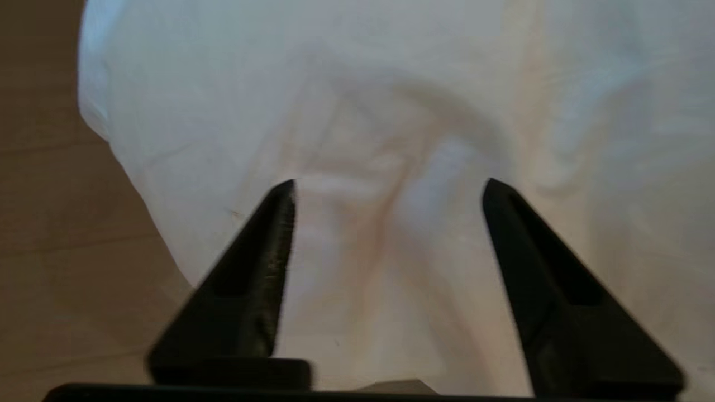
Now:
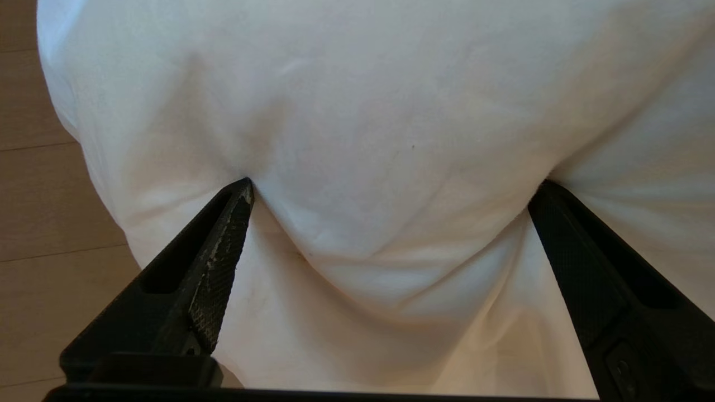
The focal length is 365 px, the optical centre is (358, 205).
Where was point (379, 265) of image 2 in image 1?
[325, 199]
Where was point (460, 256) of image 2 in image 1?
[379, 190]
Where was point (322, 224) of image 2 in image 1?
[284, 169]
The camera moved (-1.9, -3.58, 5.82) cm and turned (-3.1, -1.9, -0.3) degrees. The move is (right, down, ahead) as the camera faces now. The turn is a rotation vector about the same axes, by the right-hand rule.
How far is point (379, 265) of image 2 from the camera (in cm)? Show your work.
Match in image 1: (325, 199)
Lens distortion: small
With the camera's turn undone = (325, 199) rotated by (3.1, 1.9, 0.3) degrees = (337, 179)
Parallax in y = 179 - 265 = -86 px
Pixels from centre = 179 - 205 = -26 px
Depth = (focal length * move down - pixels from centre * move ahead) / parallax = (365 * (-3.58) - (-26) * 5.82) / (-86) = (-1306.7 - (-151.32)) / (-86) = -1155.38 / (-86) = 13.4 cm
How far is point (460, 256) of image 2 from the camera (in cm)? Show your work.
Match in image 1: (379, 190)
Lens distortion: small
With the camera's turn undone = (379, 190) rotated by (3.1, 1.9, 0.3) degrees = (391, 170)
Parallax in y = 170 - 256 = -86 px
Pixels from centre = 170 - 205 = -35 px
Depth = (focal length * move down - pixels from centre * move ahead) / parallax = (365 * (-3.58) - (-35) * 5.82) / (-86) = (-1306.7 - (-203.7)) / (-86) = -1103 / (-86) = 12.8 cm
